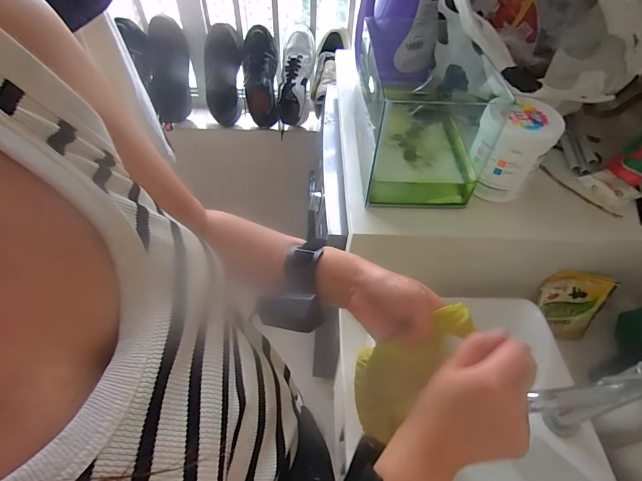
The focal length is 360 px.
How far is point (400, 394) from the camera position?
1.264 ft

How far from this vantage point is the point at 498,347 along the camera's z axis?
0.281 metres

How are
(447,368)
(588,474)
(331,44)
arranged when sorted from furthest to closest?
(331,44)
(588,474)
(447,368)

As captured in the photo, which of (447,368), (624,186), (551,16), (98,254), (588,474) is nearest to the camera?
(98,254)

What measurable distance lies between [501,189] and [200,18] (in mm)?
1070

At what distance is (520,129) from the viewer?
558 millimetres

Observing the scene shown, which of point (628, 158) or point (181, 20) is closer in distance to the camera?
point (628, 158)

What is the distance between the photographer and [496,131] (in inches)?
23.09

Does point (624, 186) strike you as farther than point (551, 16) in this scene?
No

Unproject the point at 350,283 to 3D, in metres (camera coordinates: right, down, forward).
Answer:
(0.029, 0.042, 0.354)

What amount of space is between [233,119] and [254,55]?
0.216 m

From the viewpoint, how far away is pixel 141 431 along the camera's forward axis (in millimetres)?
192

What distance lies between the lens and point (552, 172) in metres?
0.722

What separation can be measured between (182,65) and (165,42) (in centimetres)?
7.9

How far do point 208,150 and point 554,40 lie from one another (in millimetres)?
1070

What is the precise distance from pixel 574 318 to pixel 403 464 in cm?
63.2

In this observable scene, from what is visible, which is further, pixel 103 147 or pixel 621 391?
pixel 621 391

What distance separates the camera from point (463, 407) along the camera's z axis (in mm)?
268

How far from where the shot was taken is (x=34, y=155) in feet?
0.616

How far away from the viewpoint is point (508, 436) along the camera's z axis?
26.1 centimetres

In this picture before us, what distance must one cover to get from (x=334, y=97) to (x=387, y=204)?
67.0 cm

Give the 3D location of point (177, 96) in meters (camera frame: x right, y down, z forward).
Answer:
(-0.505, -0.507, 1.265)

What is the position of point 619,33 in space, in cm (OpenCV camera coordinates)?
(53.6, -37.2, 64.6)
